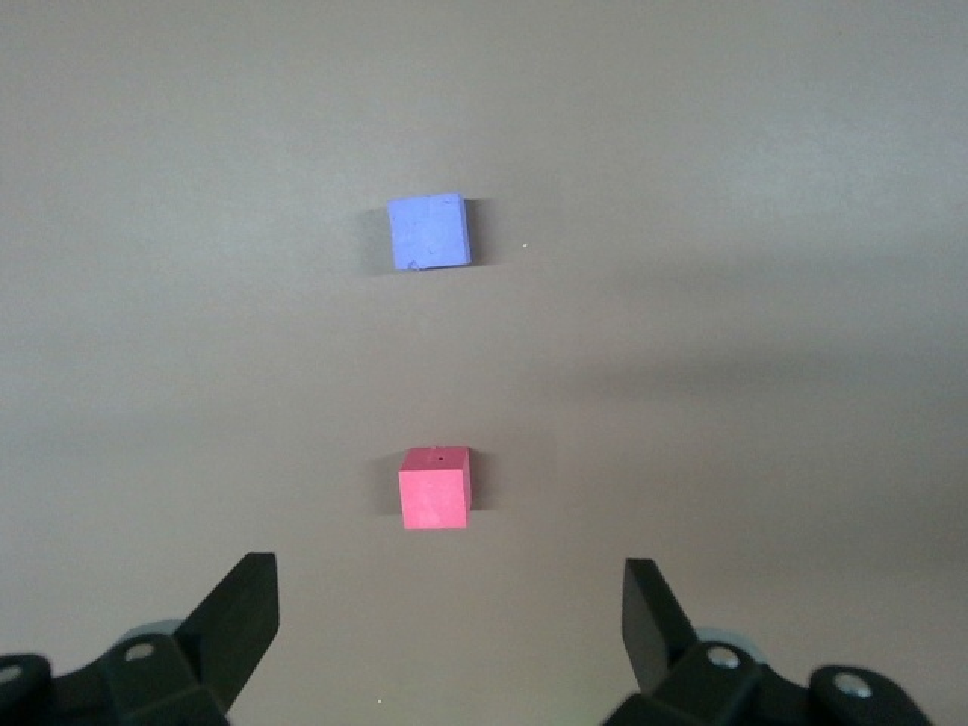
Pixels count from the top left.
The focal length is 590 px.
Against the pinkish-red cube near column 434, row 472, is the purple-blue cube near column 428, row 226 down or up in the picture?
up
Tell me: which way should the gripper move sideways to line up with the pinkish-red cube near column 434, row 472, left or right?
left
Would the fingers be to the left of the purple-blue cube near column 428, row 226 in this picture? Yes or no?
no
